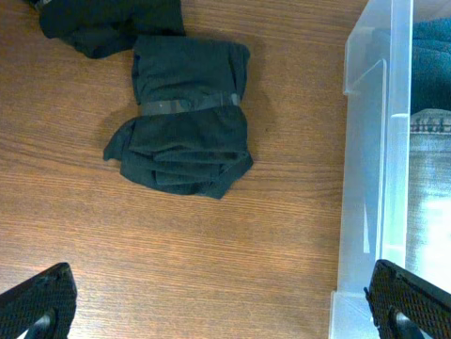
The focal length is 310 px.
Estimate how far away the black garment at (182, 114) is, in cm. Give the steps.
Real size ≈ 15.1 cm
Opposite edges: (174, 192), (191, 39)
Size in the image = √((191 - 174)² + (192 - 39)²) = 154 px
Depth = focal length · real size / size in the image = 310 · 15.1 / 154 = 30.4 cm
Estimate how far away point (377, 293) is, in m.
0.091
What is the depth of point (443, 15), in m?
0.275
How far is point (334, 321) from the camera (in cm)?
30.3
